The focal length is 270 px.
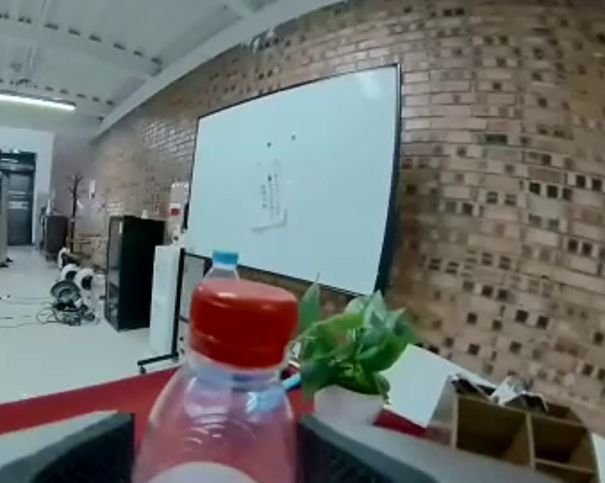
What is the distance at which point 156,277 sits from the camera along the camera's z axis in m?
1.832

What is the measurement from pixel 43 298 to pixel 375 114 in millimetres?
3702

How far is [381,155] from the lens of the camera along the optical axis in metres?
1.049

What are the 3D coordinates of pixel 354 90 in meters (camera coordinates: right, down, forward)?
(0.236, -0.621, 1.110)

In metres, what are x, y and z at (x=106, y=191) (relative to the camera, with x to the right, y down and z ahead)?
(-2.786, -0.843, 3.261)

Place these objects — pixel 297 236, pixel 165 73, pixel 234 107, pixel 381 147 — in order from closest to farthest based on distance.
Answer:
pixel 381 147, pixel 297 236, pixel 234 107, pixel 165 73

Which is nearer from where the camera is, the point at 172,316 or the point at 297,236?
the point at 297,236

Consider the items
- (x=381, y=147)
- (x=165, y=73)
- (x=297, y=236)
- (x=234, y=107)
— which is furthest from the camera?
(x=165, y=73)

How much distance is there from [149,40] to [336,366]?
3.342 m

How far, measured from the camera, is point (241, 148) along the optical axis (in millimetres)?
1412

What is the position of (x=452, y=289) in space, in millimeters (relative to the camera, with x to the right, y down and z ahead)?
(653, 187, 1161)

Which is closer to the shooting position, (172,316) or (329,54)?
(329,54)

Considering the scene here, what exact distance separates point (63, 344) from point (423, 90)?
295.5 cm

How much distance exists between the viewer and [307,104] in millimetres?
1221

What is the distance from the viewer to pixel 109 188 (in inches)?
124.77

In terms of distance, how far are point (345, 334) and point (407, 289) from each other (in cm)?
101.4

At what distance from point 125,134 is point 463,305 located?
382.4cm

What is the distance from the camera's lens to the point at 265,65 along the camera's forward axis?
5.819ft

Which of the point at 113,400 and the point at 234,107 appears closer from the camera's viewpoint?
the point at 113,400

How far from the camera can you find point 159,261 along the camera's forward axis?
1.804 metres

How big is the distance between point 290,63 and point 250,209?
3.486 feet

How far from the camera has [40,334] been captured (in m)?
1.516

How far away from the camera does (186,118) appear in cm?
222.1
